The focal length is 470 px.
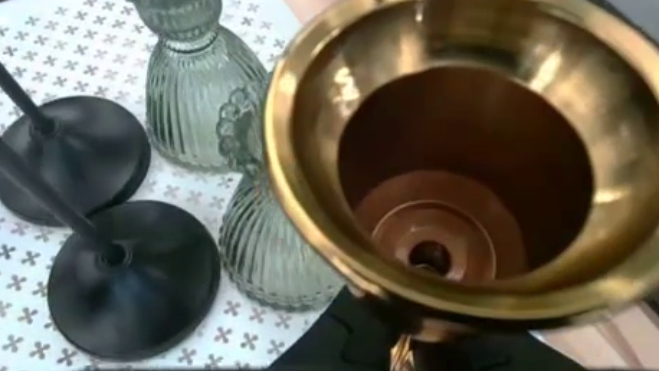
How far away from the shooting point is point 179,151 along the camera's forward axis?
22.1cm

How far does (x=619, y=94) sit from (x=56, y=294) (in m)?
0.201

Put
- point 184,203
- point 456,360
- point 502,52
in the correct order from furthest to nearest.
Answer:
point 184,203 > point 502,52 > point 456,360

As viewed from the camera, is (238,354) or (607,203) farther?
(238,354)

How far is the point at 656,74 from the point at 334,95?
51 mm

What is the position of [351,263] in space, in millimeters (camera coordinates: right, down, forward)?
(3, 9, 55)

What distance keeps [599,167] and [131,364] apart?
0.598 ft

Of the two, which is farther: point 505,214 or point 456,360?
point 505,214

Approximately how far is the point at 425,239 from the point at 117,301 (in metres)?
0.134

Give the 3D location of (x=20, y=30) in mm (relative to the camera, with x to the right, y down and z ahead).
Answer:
(-168, -84, 265)

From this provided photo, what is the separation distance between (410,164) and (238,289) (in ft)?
0.414

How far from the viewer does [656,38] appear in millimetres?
1736

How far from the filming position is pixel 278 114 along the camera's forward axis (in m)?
0.067

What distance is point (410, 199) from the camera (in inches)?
3.87

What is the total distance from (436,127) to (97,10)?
0.826ft

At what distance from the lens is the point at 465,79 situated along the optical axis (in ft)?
0.286

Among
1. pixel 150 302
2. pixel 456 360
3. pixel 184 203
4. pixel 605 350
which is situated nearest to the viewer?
pixel 456 360

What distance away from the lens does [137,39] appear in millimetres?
265

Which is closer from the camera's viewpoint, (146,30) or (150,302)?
(150,302)

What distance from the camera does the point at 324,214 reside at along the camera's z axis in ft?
0.202

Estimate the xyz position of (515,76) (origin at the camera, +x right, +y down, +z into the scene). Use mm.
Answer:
(34, -20, 84)

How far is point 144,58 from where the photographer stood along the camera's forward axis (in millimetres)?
259

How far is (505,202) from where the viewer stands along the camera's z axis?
0.307 ft
